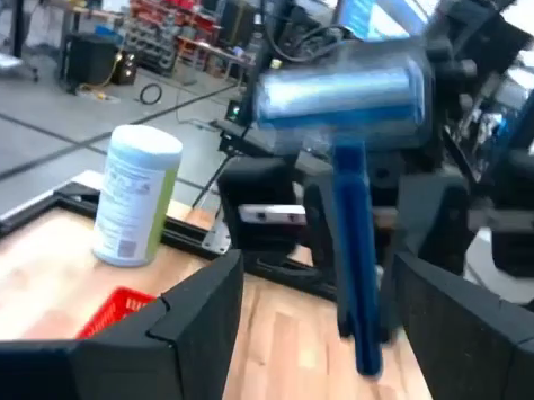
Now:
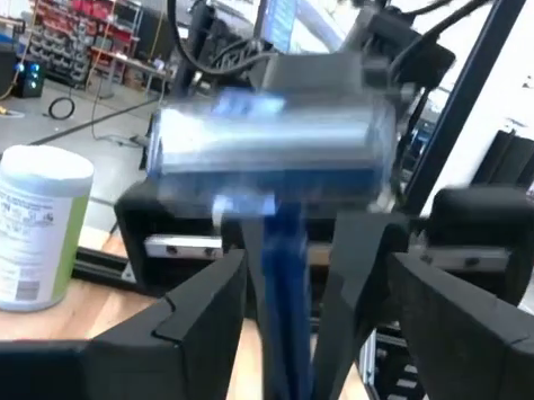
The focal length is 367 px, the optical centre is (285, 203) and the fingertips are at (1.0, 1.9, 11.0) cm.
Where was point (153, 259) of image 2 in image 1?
[246, 224]
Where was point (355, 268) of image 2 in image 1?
[417, 224]
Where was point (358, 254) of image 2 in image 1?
[420, 212]
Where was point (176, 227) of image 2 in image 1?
[264, 197]
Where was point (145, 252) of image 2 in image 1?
[240, 219]
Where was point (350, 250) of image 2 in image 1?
[412, 210]
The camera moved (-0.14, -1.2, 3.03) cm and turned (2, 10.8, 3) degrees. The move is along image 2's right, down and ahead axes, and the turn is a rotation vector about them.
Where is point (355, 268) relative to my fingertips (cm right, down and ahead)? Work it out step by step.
In image 1: (417, 224)
Lens distortion: small
With the camera's turn undone = (417, 224) rotated by (-2, -10.8, -3) degrees = (344, 231)
Parallax in y = 231 − 268 = -37 px
Pixels from centre = 231 − 203 = 28 px
Depth = (focal length × move down − pixels from centre × move ahead) ÷ parallax = (367 × (-1.2) − 28 × 3.03) ÷ (-37) = (-440.4 − 84.84) ÷ (-37) = -525.24 ÷ (-37) = 14.2 cm
Right of the camera = (x − centre x) × depth ÷ focal length = (355 − 285) × 14.2 ÷ 367 = 2.7 cm
Down from the camera = (y − centre y) × depth ÷ focal length = (268 − 203) × 14.2 ÷ 367 = 2.5 cm
Offset = (right, down, depth) − fingertips = (2.7, 2.5, 14.2) − (1.0, 1.9, 11.0) = (1.7, 0.6, 3.2) cm
Between the fingers? no
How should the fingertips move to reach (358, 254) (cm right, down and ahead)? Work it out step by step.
In image 1: (420, 212)
Lens distortion: small
With the camera's turn undone = (420, 212) rotated by (-2, -10.8, -3) degrees = (346, 219)
Parallax in y = 219 − 254 = -35 px
Pixels from centre = 219 − 203 = 16 px
Depth = (focal length × move down − pixels from centre × move ahead) ÷ parallax = (367 × (-1.2) − 16 × 3.03) ÷ (-35) = (-440.4 − 48.48) ÷ (-35) = -488.88 ÷ (-35) = 14.0 cm
Right of the camera = (x − centre x) × depth ÷ focal length = (358 − 285) × 14.0 ÷ 367 = 2.8 cm
Down from the camera = (y − centre y) × depth ÷ focal length = (254 − 203) × 14.0 ÷ 367 = 1.9 cm
Offset = (right, down, depth) − fingertips = (2.8, 1.9, 14.0) − (1.0, 1.9, 11.0) = (1.8, 0.0, 3.0) cm
Between the fingers? no
